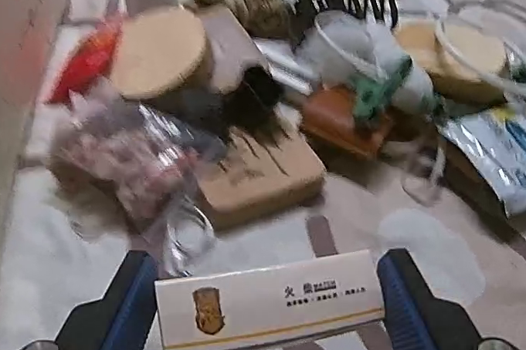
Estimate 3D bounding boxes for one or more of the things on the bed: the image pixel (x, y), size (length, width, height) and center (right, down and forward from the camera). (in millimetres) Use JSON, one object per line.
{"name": "clear plastic bag", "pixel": [150, 159], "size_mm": [74, 46, 31], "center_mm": [-63, -6, 226]}

